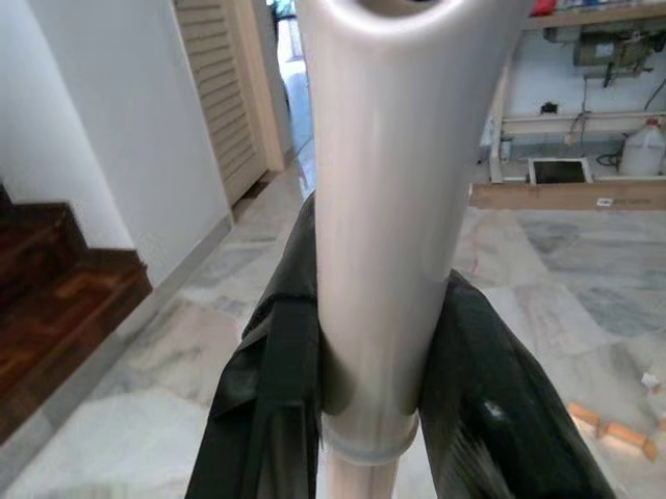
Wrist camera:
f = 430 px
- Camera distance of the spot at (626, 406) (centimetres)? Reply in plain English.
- 91.4 cm.
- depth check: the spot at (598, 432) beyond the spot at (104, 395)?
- Nope
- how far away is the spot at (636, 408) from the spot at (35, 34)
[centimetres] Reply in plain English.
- Just about 157.5 cm.
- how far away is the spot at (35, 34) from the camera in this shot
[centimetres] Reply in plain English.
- Roughly 96.7 cm from the viewpoint.
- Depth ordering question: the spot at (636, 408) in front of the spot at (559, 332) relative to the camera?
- Yep
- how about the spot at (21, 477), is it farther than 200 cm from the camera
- Nope
